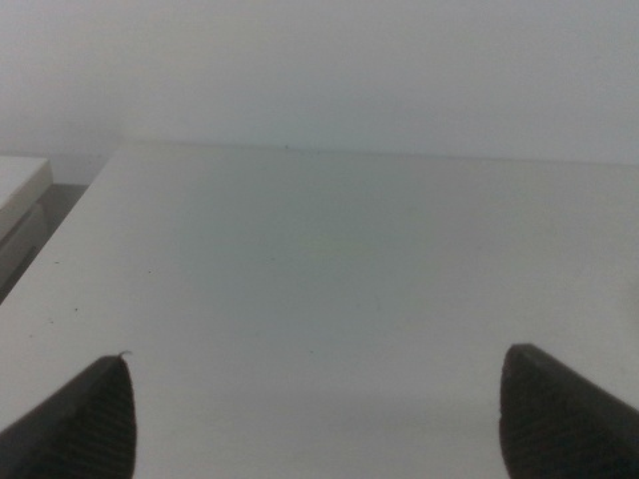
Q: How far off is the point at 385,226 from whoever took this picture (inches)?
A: 19.6 in
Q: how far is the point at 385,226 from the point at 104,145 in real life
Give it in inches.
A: 12.7 in
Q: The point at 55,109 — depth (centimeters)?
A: 60.9 cm
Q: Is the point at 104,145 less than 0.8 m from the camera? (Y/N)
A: Y
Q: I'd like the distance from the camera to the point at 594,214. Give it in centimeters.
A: 52.9 cm
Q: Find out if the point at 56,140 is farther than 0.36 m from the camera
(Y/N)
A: Y
